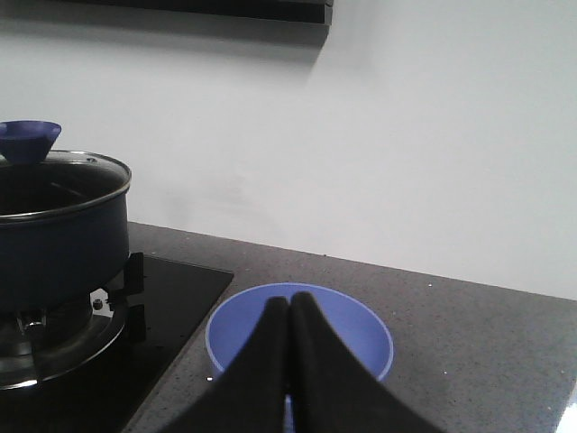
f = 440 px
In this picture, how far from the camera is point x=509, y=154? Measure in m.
Approximately 0.541 m.
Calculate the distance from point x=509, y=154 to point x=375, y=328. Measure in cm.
They're about 29.7 cm apart.
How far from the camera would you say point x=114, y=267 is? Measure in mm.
Depth: 411 mm.
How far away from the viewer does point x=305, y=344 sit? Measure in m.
It's 0.086 m away.
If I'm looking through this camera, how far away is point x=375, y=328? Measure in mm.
392 mm from the camera.
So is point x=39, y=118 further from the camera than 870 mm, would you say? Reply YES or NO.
NO
